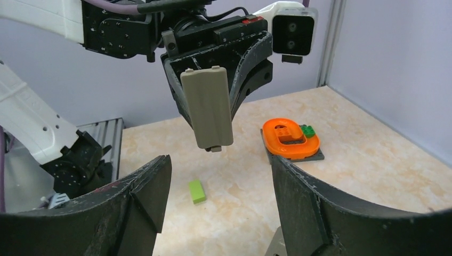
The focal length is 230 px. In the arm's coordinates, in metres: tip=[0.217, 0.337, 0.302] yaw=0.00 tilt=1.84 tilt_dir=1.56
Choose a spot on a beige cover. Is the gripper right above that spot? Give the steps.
Beige cover: pixel (207, 106)
Where the gripper would land: below the picture
Offset right in the picture ≈ -0.007 m
Offset up in the picture ≈ 0.016 m
Picture right, in the arm's axes = (cos(yaw), sin(yaw)) = (cos(0.00), sin(0.00)) = (1.000, 0.000)
Picture up, in the arm's axes = (-sin(yaw), cos(yaw)) = (0.000, 1.000)
Move = offset right × picture right + offset up × picture up = -0.007 × (1.000, 0.000) + 0.016 × (0.000, 1.000) = (-0.007, 0.016) m
Target = tip + move = (0.217, 0.337) + (-0.007, 0.016) = (0.210, 0.353) m
Distance to move = √((-0.007)² + 0.016²) = 0.017 m
Lined up (within 0.02 m)? 0.017 < 0.02, so yes
